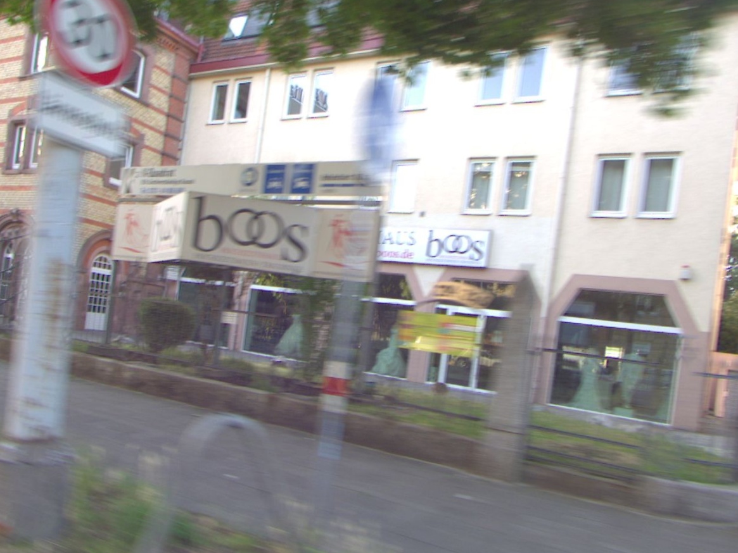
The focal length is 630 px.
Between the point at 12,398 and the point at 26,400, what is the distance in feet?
0.56

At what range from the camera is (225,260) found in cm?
931

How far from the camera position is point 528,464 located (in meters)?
6.05

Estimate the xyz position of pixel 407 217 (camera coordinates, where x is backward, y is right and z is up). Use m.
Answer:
(-19.22, 1.11, 1.67)

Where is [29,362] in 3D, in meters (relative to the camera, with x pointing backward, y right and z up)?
(-9.93, -5.61, -1.36)

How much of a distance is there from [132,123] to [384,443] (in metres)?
4.34

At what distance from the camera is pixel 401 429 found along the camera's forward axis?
22.0ft

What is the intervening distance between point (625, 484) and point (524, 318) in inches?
67.7

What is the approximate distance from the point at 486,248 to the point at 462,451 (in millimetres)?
11949

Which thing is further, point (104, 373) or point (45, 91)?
point (104, 373)

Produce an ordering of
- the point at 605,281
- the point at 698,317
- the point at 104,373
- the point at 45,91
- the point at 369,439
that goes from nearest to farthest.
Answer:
the point at 45,91, the point at 369,439, the point at 104,373, the point at 698,317, the point at 605,281

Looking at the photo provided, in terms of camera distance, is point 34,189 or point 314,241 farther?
point 34,189

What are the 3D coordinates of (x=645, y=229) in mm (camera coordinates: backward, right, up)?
(-16097, 6831, 1066)

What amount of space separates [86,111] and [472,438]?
181 inches

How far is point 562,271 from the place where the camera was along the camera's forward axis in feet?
55.4

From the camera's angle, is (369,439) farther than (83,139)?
Yes

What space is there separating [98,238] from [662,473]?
758 inches

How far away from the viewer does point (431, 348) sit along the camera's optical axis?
678cm

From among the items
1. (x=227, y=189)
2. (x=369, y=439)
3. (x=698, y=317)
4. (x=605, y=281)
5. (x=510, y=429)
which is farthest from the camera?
(x=605, y=281)

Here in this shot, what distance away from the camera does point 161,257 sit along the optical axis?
1018 centimetres

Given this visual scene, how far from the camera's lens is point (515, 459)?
6040 mm

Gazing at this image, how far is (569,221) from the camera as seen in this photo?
17037 mm

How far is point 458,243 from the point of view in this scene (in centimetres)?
1817
